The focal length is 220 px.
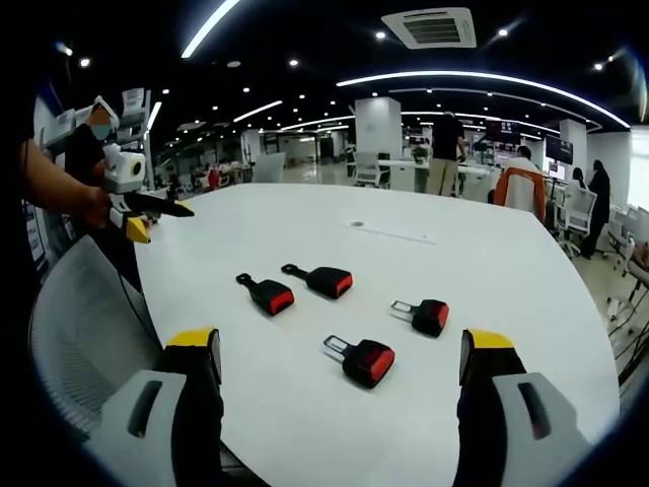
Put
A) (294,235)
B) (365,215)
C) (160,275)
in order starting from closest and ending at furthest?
(160,275)
(294,235)
(365,215)

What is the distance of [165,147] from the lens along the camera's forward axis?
4693 mm

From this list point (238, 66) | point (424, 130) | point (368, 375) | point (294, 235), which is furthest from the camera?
point (424, 130)

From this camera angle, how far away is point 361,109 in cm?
456.4

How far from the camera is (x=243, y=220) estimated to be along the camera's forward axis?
0.81 metres

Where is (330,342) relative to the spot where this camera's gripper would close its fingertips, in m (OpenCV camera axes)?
(-0.004, 0.078, 0.143)

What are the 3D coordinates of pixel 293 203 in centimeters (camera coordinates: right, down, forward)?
(-17.9, -17.6, 102.6)

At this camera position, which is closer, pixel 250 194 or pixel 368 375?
pixel 368 375

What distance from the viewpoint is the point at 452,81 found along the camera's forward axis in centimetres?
317.2

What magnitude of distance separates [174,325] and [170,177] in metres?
6.55

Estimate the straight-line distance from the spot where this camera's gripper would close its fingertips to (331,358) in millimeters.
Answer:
149

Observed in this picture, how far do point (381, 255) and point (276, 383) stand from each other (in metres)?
0.37

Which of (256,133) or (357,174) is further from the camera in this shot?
(256,133)

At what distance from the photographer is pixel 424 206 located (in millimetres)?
901

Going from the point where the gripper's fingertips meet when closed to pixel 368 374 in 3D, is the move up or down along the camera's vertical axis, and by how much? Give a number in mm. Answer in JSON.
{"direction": "down", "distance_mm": 82}

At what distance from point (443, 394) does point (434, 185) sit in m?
2.75

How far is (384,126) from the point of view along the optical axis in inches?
178.11

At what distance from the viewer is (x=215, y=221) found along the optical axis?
0.85 metres

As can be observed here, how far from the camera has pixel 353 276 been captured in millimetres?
424

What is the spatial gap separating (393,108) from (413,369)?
223.66 inches

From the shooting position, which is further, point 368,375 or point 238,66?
point 238,66

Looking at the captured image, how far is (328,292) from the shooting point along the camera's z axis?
1.168 ft

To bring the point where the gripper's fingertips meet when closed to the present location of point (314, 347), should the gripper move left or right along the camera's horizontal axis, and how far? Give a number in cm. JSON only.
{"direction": "left", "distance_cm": 2.5}

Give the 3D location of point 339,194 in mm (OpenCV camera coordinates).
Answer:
(49, -251, 1173)

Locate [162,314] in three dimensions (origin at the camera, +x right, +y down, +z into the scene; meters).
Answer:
(-0.326, 0.145, 0.303)

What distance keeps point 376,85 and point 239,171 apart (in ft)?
13.19

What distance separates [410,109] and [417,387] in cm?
676.5
